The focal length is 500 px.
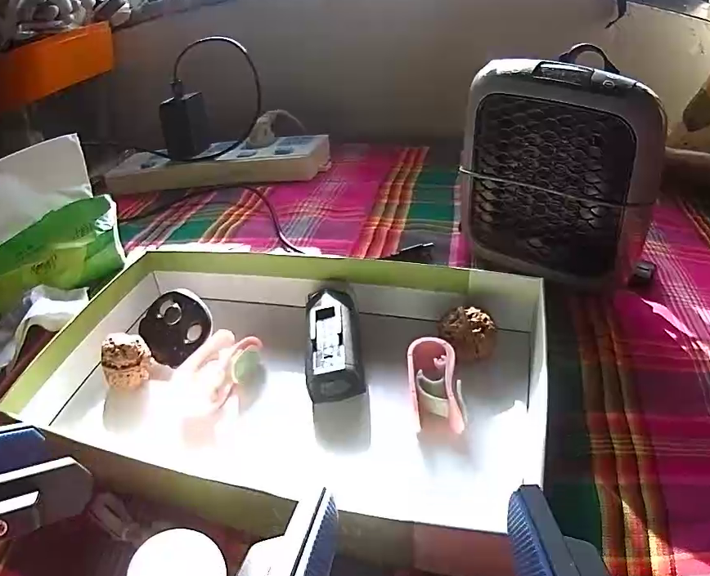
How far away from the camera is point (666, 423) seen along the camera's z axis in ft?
0.643

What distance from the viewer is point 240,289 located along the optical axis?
298 millimetres

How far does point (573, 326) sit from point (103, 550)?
0.261m

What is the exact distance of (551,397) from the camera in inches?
8.57

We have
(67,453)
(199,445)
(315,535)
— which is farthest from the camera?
(199,445)

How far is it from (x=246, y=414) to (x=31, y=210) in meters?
0.270

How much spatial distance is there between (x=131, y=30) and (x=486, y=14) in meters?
0.484

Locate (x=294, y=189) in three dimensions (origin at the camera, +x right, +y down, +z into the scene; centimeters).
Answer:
(-5.6, -9.1, 45.7)

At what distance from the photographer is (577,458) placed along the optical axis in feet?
0.612

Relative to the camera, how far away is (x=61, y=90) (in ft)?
1.780

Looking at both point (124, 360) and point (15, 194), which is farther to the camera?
point (15, 194)

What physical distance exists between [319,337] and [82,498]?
0.131 m

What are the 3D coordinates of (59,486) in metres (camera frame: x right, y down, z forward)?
(-0.094, 0.056, 0.128)

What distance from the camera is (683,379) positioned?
8.62 inches

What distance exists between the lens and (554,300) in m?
0.282

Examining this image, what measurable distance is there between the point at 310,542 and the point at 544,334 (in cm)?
14.7

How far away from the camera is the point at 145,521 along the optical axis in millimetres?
172

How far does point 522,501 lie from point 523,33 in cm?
55.7

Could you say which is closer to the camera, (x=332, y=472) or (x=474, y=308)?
(x=332, y=472)

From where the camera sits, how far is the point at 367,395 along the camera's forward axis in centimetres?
22.8

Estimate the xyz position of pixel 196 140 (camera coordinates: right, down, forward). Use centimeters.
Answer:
(-17.2, -16.2, 51.1)

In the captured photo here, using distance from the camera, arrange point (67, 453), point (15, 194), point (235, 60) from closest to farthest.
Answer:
1. point (67, 453)
2. point (15, 194)
3. point (235, 60)

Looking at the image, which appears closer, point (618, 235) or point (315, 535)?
point (315, 535)
